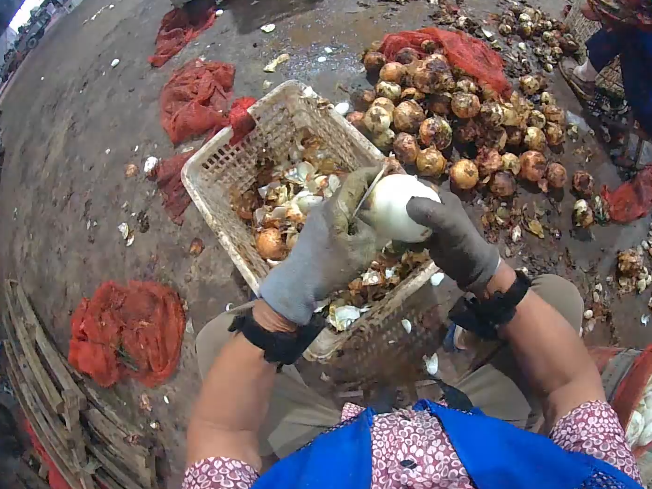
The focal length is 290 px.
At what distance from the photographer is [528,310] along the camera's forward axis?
0.251 metres

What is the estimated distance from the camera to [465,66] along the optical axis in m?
0.655

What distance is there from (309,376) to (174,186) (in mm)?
749

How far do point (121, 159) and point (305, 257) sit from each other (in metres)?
1.220

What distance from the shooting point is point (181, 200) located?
2.864 ft

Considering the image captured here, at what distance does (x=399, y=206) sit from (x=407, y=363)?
57.5cm

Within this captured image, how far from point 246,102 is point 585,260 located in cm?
109.6

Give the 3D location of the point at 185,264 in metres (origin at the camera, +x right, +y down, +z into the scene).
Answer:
(-0.451, 0.067, 0.840)

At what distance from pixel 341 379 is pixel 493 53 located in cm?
118.6

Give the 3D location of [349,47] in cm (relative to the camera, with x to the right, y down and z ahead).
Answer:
(7.5, -74.6, 89.9)

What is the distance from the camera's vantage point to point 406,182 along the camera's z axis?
0.888 ft

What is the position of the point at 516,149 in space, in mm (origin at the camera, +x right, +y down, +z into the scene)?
(574, -289, 696)

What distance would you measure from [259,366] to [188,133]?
0.925 m

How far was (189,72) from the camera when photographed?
99.4cm

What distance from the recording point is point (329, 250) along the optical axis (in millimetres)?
253

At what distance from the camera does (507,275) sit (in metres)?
0.266

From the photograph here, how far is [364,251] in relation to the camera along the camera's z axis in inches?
10.19

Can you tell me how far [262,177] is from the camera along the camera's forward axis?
0.797 meters
